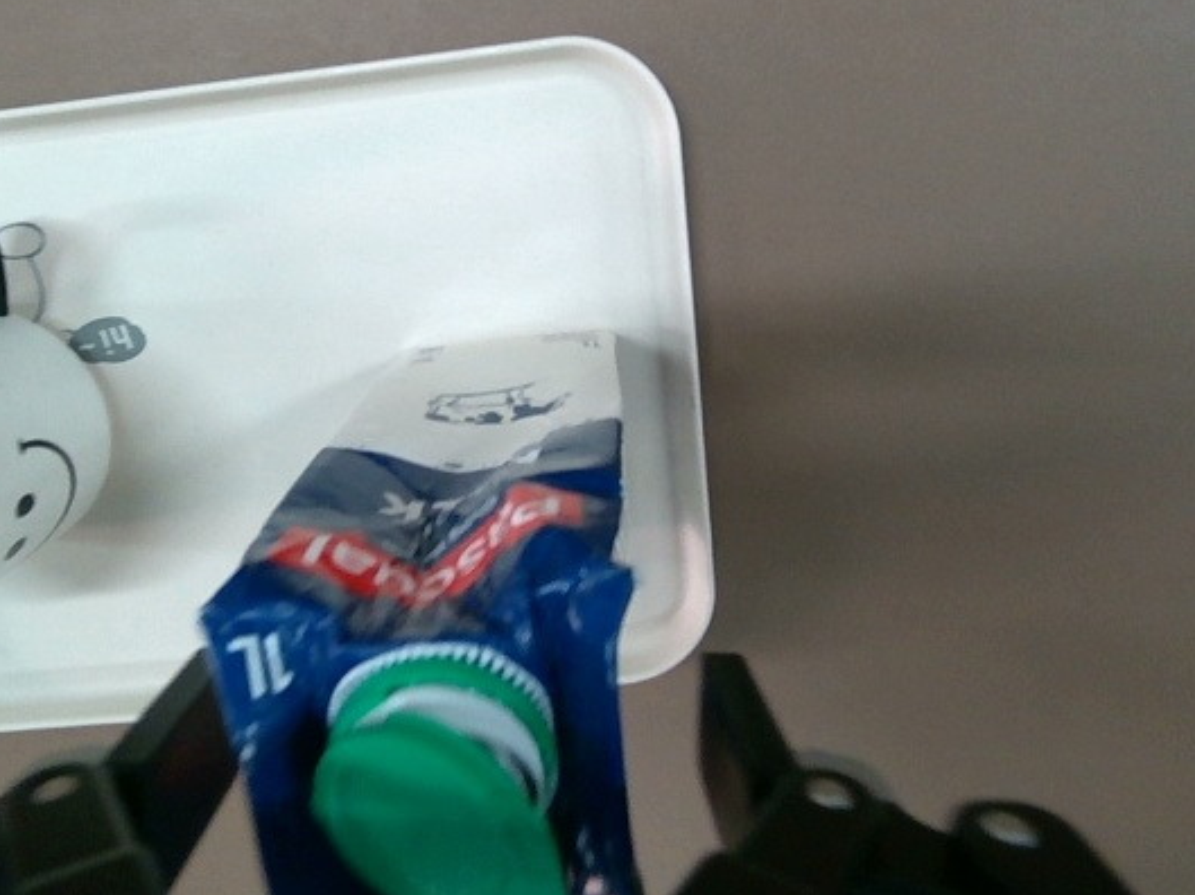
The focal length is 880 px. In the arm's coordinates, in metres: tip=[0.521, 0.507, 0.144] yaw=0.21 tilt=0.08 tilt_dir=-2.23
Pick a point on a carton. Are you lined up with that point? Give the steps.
Carton: pixel (450, 566)
Where the gripper would land: (527, 465)
Offset right in the image ≈ 0.001 m
Offset up in the image ≈ 0.038 m, ignoring height (the point only appears below the landing spot because of the viewpoint)
Image right, in the arm's axes = (cos(yaw), sin(yaw)) = (cos(0.21), sin(0.21)) = (0.978, 0.208)
Image up, in the arm's axes = (-sin(yaw), cos(yaw)) = (-0.208, 0.978)
Move = offset right * image right + offset up * image up = 0.001 * (0.978, 0.208) + 0.038 * (-0.208, 0.978) = (-0.007, 0.037) m
Goal = tip + move = (0.521, 0.507) + (-0.007, 0.037) = (0.514, 0.544) m
Length of the move = sqrt((-0.007)^2 + 0.037^2) = 0.038 m
Lined up (within 0.02 m)? 0.038 >= 0.02, so no
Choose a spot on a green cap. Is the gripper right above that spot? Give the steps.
Green cap: pixel (441, 780)
Where the gripper would land: (527, 465)
Offset right in the image ≈ 0.002 m
Offset up in the image ≈ 0.020 m, ignoring height (the point only appears below the landing spot because of the viewpoint)
Image right, in the arm's axes = (cos(yaw), sin(yaw)) = (cos(0.21), sin(0.21)) = (0.978, 0.208)
Image up, in the arm's axes = (-sin(yaw), cos(yaw)) = (-0.208, 0.978)
Move = offset right * image right + offset up * image up = 0.002 * (0.978, 0.208) + 0.020 * (-0.208, 0.978) = (-0.002, 0.020) m
Goal = tip + move = (0.521, 0.507) + (-0.002, 0.020) = (0.519, 0.527) m
Length of the move = sqrt((-0.002)^2 + 0.020^2) = 0.02010 m
Lined up (within 0.02 m)? 0.02010 >= 0.02, so no
